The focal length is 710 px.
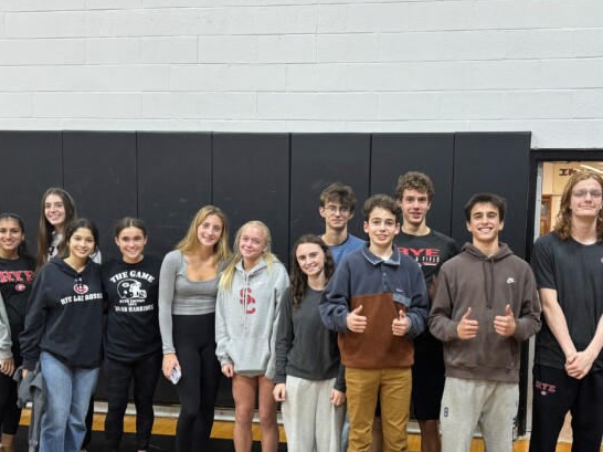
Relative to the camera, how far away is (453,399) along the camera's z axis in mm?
3207

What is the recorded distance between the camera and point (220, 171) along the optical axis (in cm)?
545

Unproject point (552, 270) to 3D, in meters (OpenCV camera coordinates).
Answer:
(1.21, 0.21, 3.32)

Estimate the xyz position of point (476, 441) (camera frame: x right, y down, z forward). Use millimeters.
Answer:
(1263, 1551, 4917)

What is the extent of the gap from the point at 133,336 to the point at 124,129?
2210 millimetres

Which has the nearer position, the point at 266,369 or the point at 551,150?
the point at 266,369

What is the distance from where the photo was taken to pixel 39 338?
4009 millimetres

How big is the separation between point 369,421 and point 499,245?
3.39ft

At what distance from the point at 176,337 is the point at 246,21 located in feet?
8.72

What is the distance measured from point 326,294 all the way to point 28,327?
5.77ft

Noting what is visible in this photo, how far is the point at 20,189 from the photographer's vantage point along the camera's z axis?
18.9 ft

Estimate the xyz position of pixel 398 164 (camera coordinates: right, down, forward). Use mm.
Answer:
(697, -436, 5107)

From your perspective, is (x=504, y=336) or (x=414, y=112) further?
(x=414, y=112)

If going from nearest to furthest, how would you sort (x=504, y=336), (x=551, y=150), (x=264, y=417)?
(x=504, y=336) → (x=264, y=417) → (x=551, y=150)

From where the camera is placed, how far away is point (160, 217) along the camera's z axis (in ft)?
18.2

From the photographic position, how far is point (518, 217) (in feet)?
16.1

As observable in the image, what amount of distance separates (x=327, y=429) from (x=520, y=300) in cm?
112

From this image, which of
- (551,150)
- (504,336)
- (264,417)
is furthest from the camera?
(551,150)

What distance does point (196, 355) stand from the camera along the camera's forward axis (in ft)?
12.7

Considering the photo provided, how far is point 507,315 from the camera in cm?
310

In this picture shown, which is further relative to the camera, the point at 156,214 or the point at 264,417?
the point at 156,214

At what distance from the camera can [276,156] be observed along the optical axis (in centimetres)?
534

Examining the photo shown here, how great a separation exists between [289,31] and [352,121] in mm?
807
